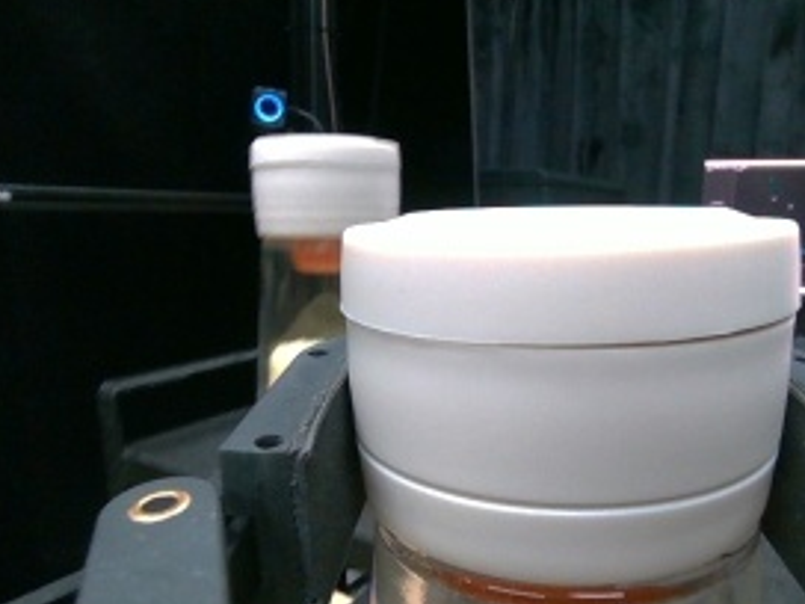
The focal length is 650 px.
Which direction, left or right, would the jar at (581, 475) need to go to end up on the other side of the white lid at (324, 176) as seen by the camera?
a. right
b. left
b
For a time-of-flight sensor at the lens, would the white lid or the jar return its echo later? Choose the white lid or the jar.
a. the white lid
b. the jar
a
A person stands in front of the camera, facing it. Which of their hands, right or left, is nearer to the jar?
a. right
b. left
b
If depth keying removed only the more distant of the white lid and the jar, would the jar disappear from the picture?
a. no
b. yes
a
